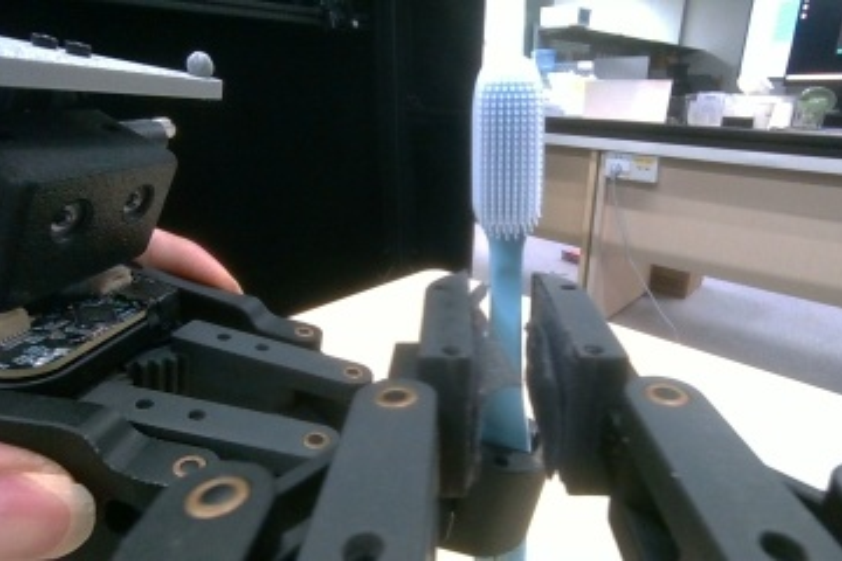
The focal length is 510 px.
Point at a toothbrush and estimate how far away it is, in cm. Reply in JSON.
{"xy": [506, 111], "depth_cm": 8.8}
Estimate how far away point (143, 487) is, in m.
0.083
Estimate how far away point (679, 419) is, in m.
0.065
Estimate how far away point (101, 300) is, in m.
0.118
